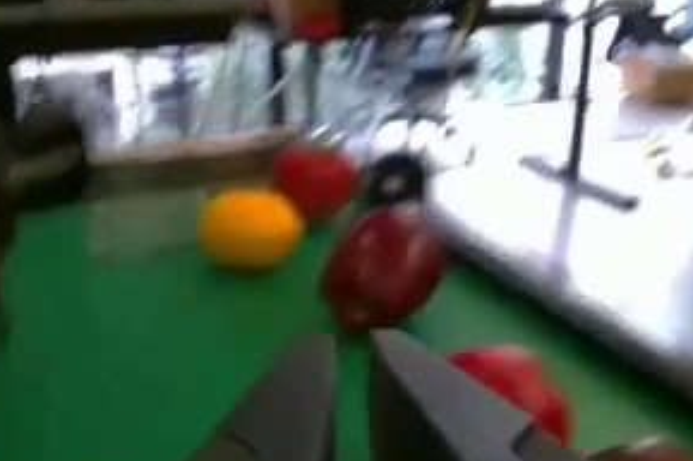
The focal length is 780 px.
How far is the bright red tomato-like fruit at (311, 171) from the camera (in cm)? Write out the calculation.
True size ≈ 6.5 cm
Endpoints: (287, 146), (341, 204)
Size in the image = √((341 − 287)² + (204 − 146)²) = 79 px
Distance from the camera = focal length × true size ÷ size in the image = 780 × 6.5 ÷ 79 = 64.2 cm
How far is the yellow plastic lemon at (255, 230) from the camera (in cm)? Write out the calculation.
True size ≈ 7.5 cm
Endpoints: (200, 230), (303, 230)
Size in the image = 303 − 200 = 103 px
Distance from the camera = focal length × true size ÷ size in the image = 780 × 7.5 ÷ 103 = 56.8 cm
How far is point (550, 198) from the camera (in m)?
3.292
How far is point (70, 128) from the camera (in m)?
0.372
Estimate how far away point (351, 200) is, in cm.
64.9
